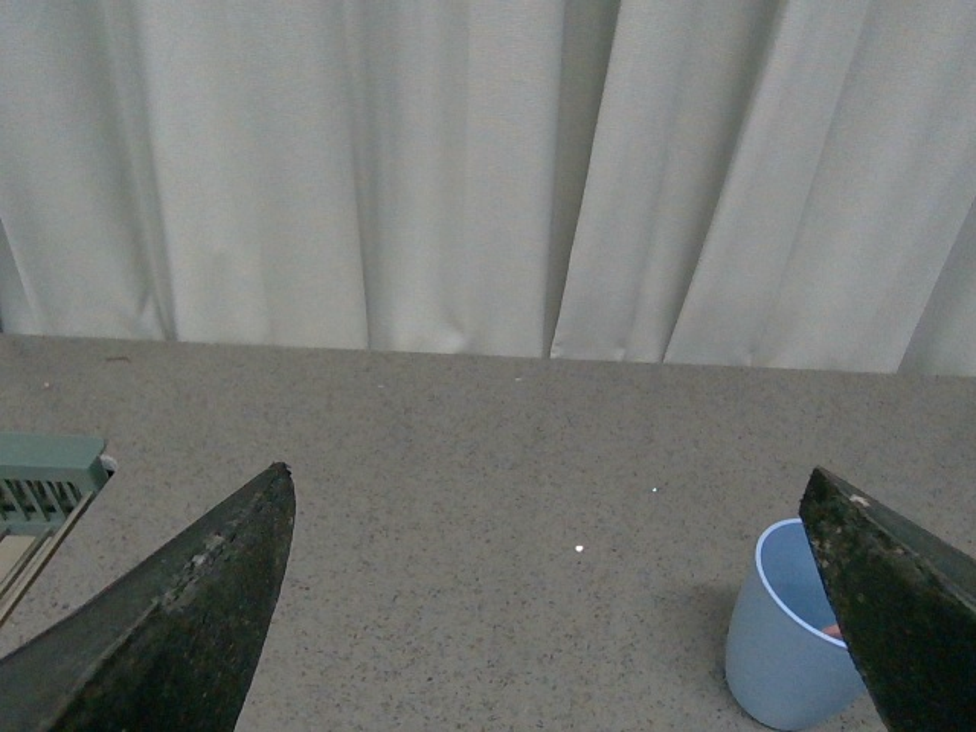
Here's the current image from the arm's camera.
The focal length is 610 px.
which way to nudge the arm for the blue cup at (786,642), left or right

The answer is right.

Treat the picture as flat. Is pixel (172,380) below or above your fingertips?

Pixel (172,380) appears above the fingertips in the picture.

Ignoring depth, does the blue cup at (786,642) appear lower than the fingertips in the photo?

Yes.

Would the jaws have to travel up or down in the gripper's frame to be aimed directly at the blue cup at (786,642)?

The gripper should go down.

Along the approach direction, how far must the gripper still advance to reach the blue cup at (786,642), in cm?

Around 11.6 cm to go.

